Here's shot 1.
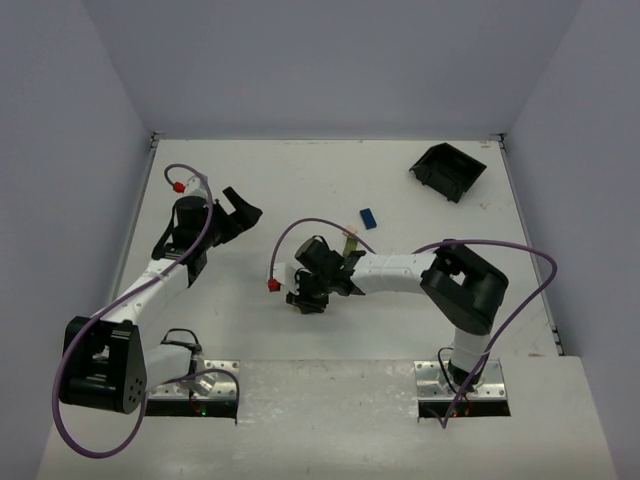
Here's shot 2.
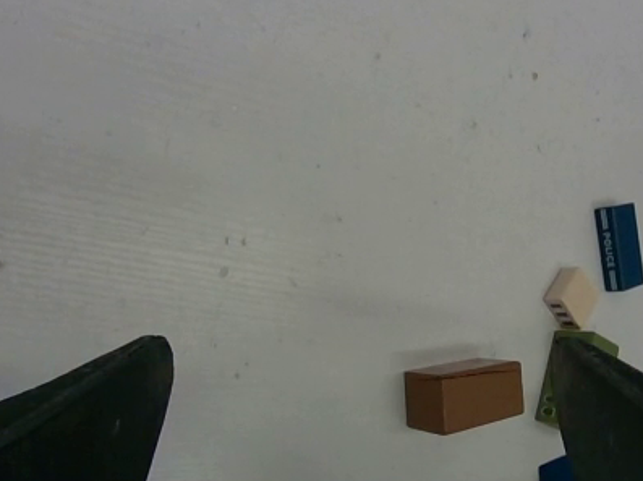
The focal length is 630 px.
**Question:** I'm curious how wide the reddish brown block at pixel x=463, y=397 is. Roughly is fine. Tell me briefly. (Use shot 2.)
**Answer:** Somewhere near 34 mm.

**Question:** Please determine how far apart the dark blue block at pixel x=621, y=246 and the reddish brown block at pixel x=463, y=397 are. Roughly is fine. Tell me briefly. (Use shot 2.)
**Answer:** They're about 192 mm apart.

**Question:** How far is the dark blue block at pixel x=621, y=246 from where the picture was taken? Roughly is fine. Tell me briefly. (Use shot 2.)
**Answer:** Its depth is about 441 mm.

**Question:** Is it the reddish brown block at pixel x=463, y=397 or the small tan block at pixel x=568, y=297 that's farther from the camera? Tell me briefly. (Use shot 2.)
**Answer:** The small tan block sits farther back.

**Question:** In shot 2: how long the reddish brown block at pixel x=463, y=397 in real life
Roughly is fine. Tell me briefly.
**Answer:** I'd put the reddish brown block at pixel x=463, y=397 at 66 mm.

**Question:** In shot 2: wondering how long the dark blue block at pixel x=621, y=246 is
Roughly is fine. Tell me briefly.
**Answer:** 60 mm, roughly.

